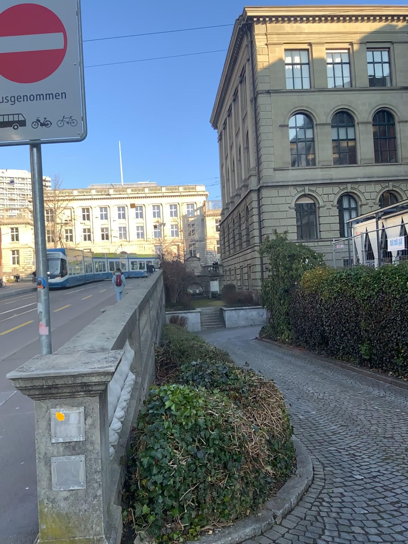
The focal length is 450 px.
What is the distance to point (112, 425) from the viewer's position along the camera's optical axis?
8.41 ft

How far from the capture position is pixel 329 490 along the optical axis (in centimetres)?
386

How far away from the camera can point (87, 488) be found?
7.60 feet

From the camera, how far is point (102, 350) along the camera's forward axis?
8.74ft

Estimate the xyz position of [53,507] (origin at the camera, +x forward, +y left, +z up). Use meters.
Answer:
(2.32, 0.77, -1.24)

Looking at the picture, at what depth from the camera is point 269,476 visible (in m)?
3.61

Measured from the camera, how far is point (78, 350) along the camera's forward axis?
2676 millimetres

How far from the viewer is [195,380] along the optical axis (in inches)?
182

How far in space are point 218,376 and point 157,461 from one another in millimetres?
1862

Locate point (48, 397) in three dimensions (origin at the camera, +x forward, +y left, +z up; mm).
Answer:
(2312, 786, -670)

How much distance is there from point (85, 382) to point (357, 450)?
367 centimetres

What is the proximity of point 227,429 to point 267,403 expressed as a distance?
1.29 meters

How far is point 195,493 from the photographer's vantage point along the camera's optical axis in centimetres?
288

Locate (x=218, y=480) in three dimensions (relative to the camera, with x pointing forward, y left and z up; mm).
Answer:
(2988, -104, -1412)

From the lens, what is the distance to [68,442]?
2322 mm
